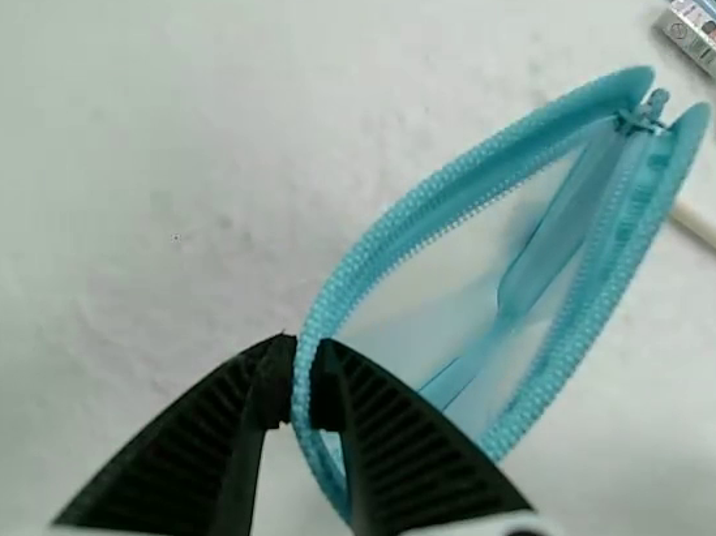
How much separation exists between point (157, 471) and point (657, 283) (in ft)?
0.938

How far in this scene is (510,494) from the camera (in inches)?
3.30

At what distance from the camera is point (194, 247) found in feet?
1.043

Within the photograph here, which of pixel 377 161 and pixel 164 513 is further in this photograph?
pixel 377 161

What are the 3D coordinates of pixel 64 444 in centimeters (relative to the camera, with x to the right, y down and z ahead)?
(-15.2, 9.1, 30.1)

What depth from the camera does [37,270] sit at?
31.8 centimetres

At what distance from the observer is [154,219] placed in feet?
1.054

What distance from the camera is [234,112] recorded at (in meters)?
0.331

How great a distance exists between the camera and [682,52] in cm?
32.8

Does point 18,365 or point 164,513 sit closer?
point 164,513

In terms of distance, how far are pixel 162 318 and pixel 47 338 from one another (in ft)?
0.206

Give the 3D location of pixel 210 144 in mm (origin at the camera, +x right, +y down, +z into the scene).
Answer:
(-82, -69, 328)

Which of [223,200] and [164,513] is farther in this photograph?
[223,200]

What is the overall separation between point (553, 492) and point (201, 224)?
226 mm

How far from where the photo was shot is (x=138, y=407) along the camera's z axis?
0.304 meters

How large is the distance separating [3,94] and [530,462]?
1.159 ft

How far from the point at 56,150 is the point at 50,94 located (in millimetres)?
35

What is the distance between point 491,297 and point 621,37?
0.163 m

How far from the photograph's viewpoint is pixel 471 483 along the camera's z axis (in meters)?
0.086

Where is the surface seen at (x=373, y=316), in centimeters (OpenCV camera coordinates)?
(0.8, 2.5, 30.9)

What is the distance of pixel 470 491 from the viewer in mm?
85
